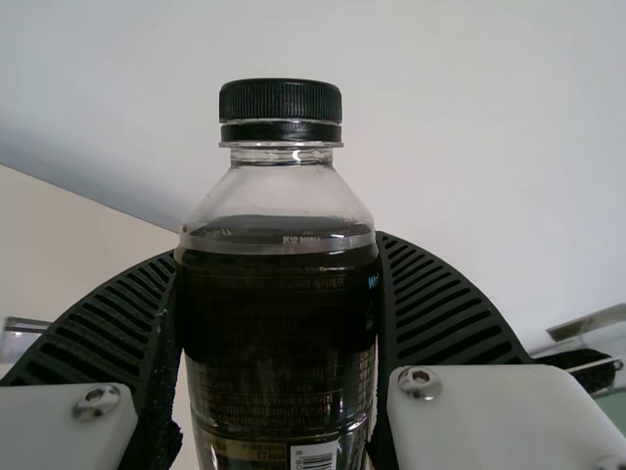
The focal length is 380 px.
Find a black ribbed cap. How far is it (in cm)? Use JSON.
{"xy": [252, 98], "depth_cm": 10.0}
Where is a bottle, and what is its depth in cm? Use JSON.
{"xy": [279, 278], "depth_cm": 9.1}
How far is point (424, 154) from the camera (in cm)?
65.3
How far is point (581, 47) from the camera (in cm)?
52.5
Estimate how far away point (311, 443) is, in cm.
10.0
